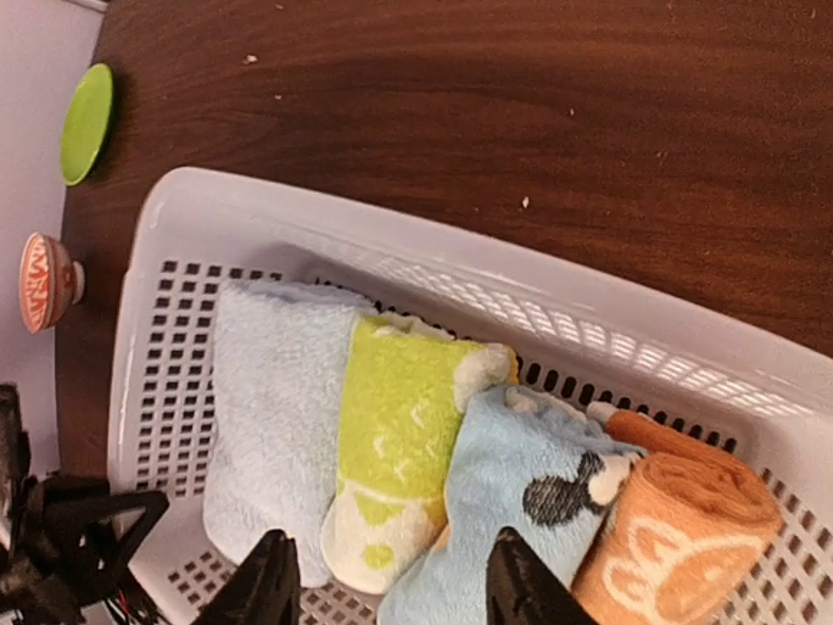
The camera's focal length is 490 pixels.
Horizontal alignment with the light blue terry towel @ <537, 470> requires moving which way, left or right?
right
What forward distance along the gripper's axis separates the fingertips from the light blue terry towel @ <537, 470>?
52 mm
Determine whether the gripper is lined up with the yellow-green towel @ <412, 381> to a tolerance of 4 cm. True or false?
true
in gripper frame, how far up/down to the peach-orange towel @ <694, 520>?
35 mm down
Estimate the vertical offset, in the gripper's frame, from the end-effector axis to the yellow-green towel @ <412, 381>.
26 mm down
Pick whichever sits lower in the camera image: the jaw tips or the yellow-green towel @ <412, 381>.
the jaw tips
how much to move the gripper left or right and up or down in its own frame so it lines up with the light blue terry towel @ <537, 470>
50 mm right, 28 mm down
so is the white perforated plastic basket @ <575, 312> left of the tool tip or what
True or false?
false
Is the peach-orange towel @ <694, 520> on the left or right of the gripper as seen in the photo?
right
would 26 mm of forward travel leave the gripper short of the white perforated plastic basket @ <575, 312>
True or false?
true
